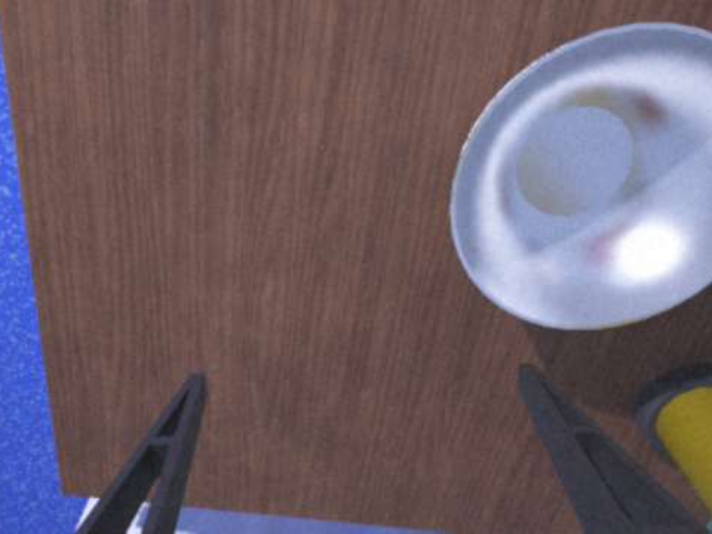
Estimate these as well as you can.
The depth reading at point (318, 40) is 383 mm.
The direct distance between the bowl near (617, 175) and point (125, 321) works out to 401 mm.
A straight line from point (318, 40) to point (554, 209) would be 210 mm long.
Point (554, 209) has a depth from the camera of 442 mm.
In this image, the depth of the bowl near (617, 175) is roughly 431 mm.
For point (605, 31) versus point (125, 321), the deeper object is point (125, 321).
